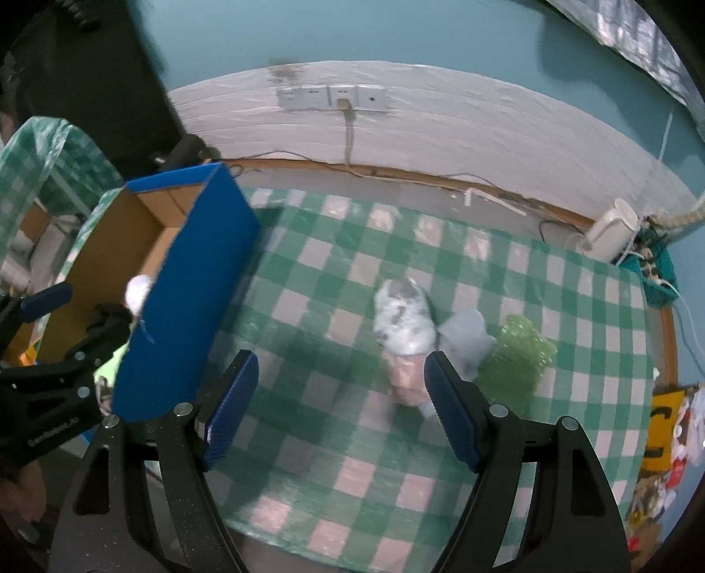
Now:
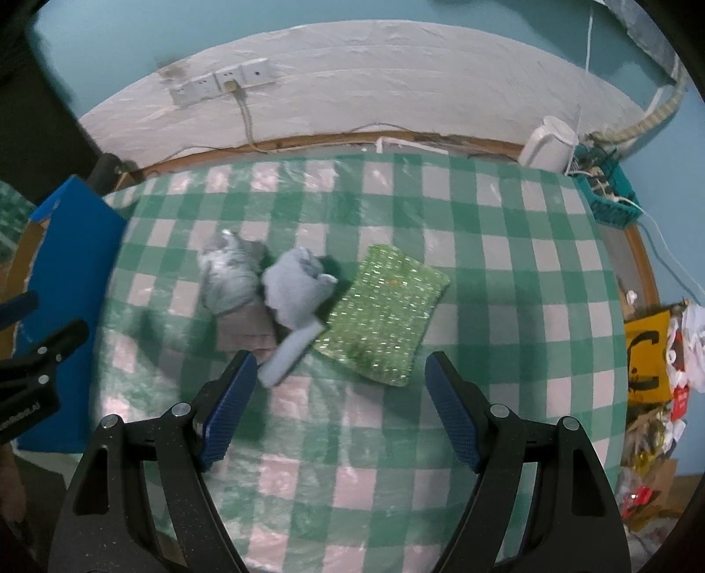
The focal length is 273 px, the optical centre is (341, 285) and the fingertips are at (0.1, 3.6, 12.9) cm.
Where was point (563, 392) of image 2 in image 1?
[605, 441]
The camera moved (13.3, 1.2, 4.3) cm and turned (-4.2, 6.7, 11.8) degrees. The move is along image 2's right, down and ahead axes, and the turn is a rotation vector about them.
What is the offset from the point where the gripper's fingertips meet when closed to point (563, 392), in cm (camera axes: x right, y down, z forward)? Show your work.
In image 1: (605, 441)
Lens distortion: too large to triangulate
Depth ≈ 17.3 cm
Right of the camera ≈ 20.5 cm
Down from the camera ≈ 9.8 cm
From the fingertips = (right, down, depth) − fingertips = (20.5, 9.8, 17.3) − (0.1, 3.6, 12.9) = (20.4, 6.2, 4.4) cm
Between the fingers? no
